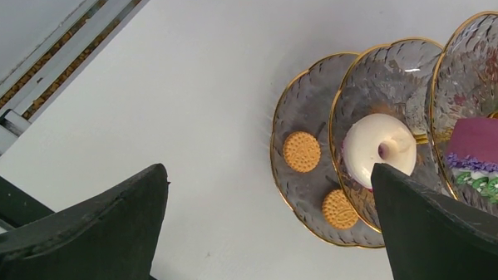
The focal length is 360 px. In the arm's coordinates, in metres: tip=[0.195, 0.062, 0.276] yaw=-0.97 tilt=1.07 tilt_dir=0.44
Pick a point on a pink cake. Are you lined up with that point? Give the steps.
Pink cake: pixel (493, 145)
Where the gripper would land, going straight down: (205, 181)
Error right in the picture ≈ 0.144 m
Error up in the picture ≈ 0.017 m
Picture right, in the arm's axes = (cos(yaw), sin(yaw)) = (cos(-0.97), sin(-0.97)) = (0.565, -0.825)
Picture up, in the arm's axes = (-sin(yaw), cos(yaw)) = (0.825, 0.565)
Move = error right * picture right + error up * picture up = 0.144 * (0.565, -0.825) + 0.017 * (0.825, 0.565) = (0.095, -0.109) m
Target = tip + move = (0.195, 0.062) + (0.095, -0.109) = (0.290, -0.047) m
Distance to move = sqrt(0.095^2 + (-0.109)^2) = 0.145 m
Lined up (within 0.02 m)? 0.145 >= 0.02, so no
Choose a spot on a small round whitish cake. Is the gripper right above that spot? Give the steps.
Small round whitish cake: pixel (378, 143)
Where the gripper would land, going straight down: (205, 181)
Error right in the picture ≈ 0.138 m
Error up in the picture ≈ 0.032 m
Picture right, in the arm's axes = (cos(yaw), sin(yaw)) = (cos(-0.97), sin(-0.97)) = (0.565, -0.825)
Picture up, in the arm's axes = (-sin(yaw), cos(yaw)) = (0.825, 0.565)
Move = error right * picture right + error up * picture up = 0.138 * (0.565, -0.825) + 0.032 * (0.825, 0.565) = (0.104, -0.096) m
Target = tip + move = (0.195, 0.062) + (0.104, -0.096) = (0.299, -0.034) m
Distance to move = sqrt(0.104^2 + (-0.096)^2) = 0.142 m
Lined up (within 0.02 m)? 0.142 >= 0.02, so no
